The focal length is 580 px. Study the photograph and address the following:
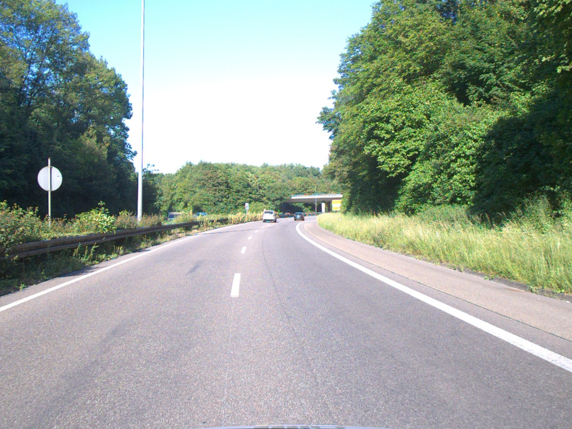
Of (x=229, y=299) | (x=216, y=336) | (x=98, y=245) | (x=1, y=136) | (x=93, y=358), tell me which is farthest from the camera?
(x=1, y=136)

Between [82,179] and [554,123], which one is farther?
[82,179]

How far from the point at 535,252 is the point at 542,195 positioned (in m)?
8.14

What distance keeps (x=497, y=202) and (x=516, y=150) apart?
7.14 ft

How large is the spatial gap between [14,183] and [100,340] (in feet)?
151

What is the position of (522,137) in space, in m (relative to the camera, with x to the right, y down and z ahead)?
(9.01, -2.80, 22.24)

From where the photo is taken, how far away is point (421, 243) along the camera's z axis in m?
21.8

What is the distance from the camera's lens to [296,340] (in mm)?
7118

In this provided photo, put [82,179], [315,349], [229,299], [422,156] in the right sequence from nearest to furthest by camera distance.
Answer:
[315,349] → [229,299] → [422,156] → [82,179]

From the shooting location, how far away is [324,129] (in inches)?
2294

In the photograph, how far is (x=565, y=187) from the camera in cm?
1915

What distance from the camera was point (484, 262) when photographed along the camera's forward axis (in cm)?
1597

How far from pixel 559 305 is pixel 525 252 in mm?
3858

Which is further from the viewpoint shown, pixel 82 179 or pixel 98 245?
pixel 82 179

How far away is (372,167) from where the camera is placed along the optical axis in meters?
43.3

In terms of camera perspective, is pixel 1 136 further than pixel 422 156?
Yes

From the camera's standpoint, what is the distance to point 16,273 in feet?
38.3

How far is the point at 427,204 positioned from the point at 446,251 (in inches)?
599

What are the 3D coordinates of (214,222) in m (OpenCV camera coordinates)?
(-6.81, 0.76, 54.48)

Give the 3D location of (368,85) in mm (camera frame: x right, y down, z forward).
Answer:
(6367, -9465, 44755)

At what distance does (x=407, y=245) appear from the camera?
23876 millimetres

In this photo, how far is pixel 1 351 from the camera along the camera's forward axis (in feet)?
20.4

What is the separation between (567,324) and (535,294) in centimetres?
356
